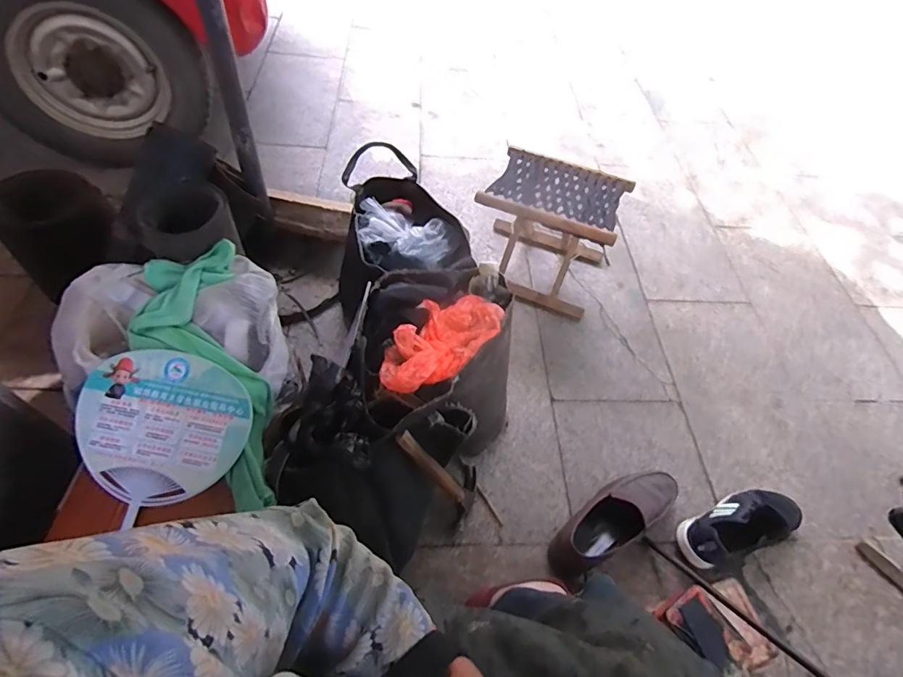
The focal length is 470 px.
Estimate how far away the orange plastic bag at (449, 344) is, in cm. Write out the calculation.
Edges: (386, 390), (480, 296)
Real size parallel to the image plane ≈ 23.2 cm
Apparent size = √((480 − 386)² + (390 − 296)²) = 133 px
Depth = focal length × real size / apparent size = 470 × 23.2 / 133 = 82.0 cm
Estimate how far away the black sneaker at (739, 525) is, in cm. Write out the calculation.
Edges: (679, 550), (795, 502)
Real size parallel to the image plane ≈ 23.5 cm
Apparent size = √((795 − 679)² + (550 − 502)²) = 126 px
Depth = focal length × real size / apparent size = 470 × 23.5 / 126 = 87.7 cm
